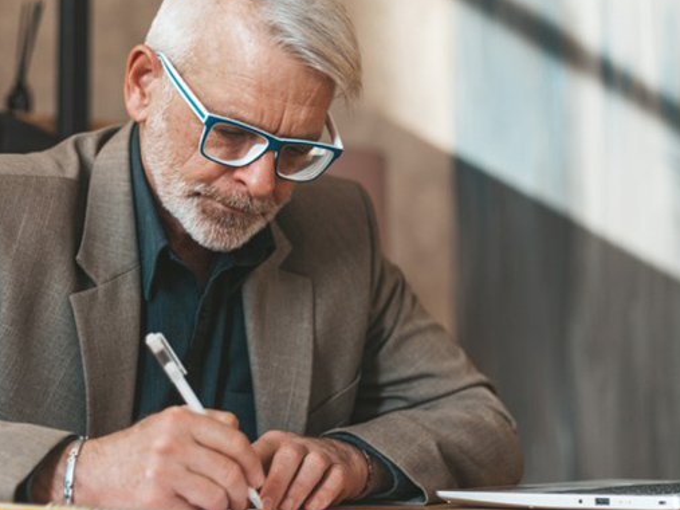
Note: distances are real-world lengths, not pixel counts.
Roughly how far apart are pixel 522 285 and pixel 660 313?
1.31 ft

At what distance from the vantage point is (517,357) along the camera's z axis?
3.37 metres

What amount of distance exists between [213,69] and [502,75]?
197cm

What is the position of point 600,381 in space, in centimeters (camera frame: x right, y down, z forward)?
(59, 29, 321)

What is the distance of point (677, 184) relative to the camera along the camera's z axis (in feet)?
10.0

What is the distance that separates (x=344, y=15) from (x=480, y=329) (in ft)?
6.32

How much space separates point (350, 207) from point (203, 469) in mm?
810

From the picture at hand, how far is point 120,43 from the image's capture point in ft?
10.8

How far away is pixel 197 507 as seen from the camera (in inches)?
46.5

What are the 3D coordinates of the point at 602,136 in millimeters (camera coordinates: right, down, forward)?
(600, -272, 3219)

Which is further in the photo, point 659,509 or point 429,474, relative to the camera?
point 429,474

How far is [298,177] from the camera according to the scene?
1607 mm

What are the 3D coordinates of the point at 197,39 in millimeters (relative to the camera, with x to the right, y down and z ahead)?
(-165, -250, 1604)

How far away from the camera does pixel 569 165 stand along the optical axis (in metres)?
3.31

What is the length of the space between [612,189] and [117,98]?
45.9 inches

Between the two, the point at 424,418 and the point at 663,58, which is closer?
the point at 424,418

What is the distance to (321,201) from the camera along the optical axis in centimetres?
192

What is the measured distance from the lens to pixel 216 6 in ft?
5.28

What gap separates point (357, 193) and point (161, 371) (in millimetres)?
482

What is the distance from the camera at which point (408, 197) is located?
143 inches

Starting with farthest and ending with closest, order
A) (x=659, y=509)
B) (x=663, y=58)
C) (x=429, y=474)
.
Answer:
(x=663, y=58) > (x=429, y=474) > (x=659, y=509)

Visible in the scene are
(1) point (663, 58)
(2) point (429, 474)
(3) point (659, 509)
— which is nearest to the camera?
(3) point (659, 509)
